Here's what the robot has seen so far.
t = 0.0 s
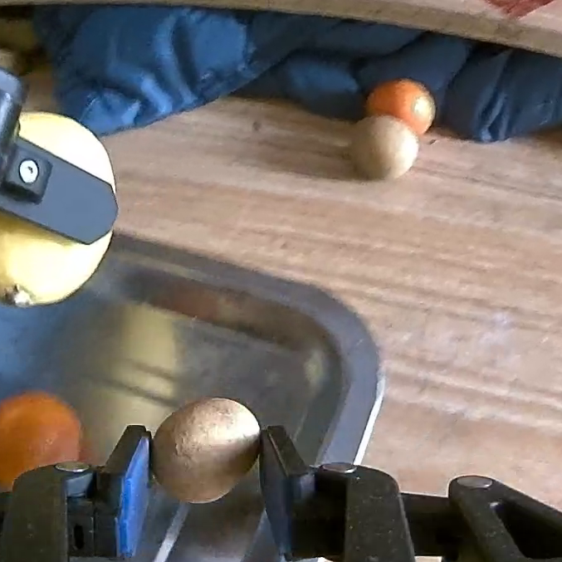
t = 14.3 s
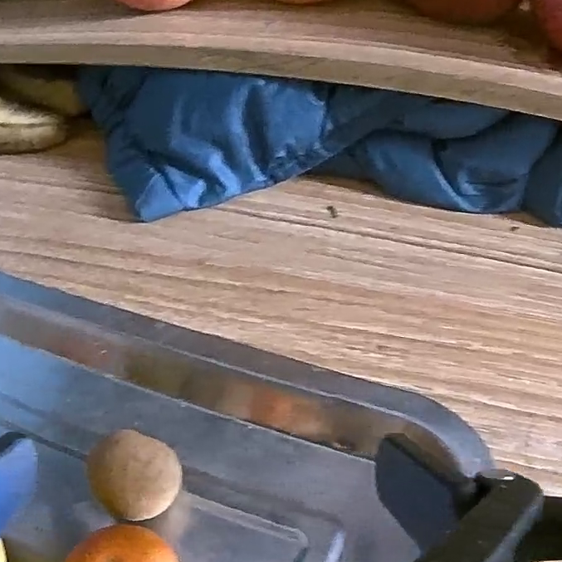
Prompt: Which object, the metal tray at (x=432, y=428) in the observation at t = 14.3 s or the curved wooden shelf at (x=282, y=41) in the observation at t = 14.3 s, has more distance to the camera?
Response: the curved wooden shelf

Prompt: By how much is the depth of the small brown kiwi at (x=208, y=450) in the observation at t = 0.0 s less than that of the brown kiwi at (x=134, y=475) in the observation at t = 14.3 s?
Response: 1.5 inches

